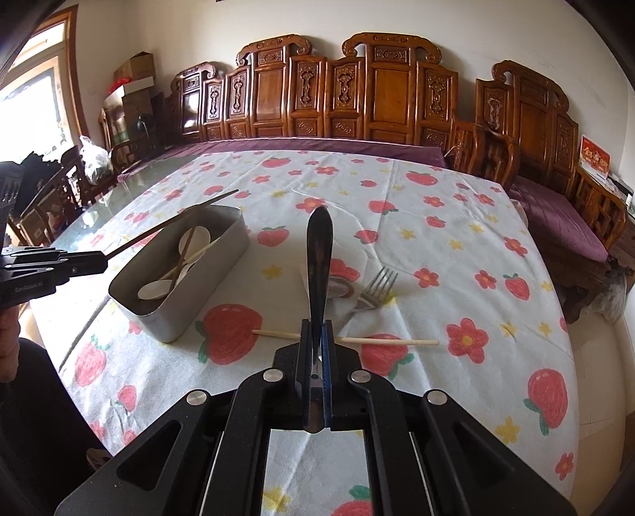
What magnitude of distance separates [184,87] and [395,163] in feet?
5.883

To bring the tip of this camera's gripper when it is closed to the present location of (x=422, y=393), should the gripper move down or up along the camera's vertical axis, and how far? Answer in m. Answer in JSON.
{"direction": "down", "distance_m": 0.080}

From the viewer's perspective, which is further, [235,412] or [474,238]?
[474,238]

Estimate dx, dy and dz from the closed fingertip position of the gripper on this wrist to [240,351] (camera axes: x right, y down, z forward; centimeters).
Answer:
(-7.9, 5.0, 10.5)

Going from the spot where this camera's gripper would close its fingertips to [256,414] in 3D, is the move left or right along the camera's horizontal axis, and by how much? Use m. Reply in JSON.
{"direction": "left", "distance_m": 0.018}

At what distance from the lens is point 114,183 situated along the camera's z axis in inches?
51.77

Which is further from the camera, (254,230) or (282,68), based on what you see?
(282,68)

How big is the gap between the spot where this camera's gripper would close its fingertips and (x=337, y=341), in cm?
11.6

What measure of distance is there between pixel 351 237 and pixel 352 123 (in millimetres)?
1065

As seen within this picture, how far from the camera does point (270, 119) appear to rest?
1259 millimetres

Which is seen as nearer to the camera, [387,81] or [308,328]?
[308,328]

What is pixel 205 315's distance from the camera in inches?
10.60

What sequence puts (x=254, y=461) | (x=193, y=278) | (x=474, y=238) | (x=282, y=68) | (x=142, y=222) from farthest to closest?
(x=282, y=68) > (x=142, y=222) > (x=474, y=238) > (x=193, y=278) > (x=254, y=461)

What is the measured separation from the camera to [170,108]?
4.670 feet

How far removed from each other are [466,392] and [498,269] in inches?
8.10

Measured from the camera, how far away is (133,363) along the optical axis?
21.6 centimetres

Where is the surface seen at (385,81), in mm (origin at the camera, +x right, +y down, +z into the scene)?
(357, -953, 945)

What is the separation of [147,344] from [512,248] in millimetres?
570

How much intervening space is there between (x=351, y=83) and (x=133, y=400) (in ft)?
4.738

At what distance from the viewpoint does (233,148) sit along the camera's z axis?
1.193 meters

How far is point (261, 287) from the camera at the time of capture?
29.7cm

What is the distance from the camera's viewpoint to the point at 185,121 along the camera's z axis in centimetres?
145.2

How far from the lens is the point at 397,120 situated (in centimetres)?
103.4

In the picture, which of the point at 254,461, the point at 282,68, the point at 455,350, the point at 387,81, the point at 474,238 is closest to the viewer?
the point at 254,461

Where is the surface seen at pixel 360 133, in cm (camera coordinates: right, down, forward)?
(23.5, -71.0, 114.1)

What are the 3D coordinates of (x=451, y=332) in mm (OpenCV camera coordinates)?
(148, 71, 234)

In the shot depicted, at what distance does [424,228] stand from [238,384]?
347mm
